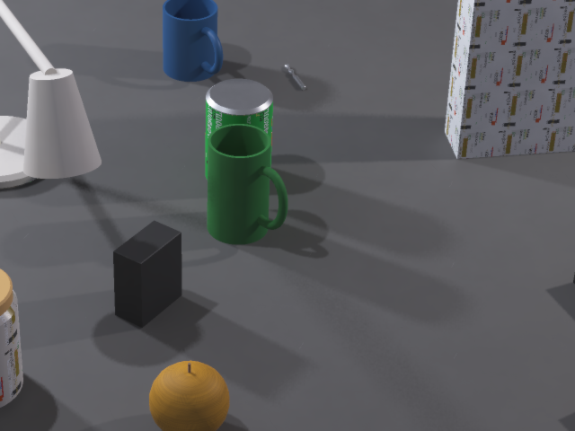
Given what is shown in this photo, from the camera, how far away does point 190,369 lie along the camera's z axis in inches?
60.35

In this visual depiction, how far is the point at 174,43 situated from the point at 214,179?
33.6 cm

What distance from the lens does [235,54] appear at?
2140 mm

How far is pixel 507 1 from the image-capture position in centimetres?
184.7

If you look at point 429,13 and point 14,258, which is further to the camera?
point 429,13

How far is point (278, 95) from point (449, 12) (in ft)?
1.056

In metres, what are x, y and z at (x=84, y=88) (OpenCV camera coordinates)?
(-0.247, -0.155, 2.059)

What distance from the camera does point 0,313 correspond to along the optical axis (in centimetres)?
152.3

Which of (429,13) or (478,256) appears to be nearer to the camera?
(478,256)

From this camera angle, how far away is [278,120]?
6.608 ft

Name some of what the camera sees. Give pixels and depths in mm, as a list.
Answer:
- mug (190, 39): 2047 mm

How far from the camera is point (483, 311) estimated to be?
1.728 m

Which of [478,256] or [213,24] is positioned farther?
[213,24]

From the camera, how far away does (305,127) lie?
6.577ft

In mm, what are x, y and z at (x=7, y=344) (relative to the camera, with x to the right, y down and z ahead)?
(-256, 118, 1544)

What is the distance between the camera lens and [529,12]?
1.860 metres

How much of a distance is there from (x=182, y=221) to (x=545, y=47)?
45.0 centimetres

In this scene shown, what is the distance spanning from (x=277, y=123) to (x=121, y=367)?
0.476 m
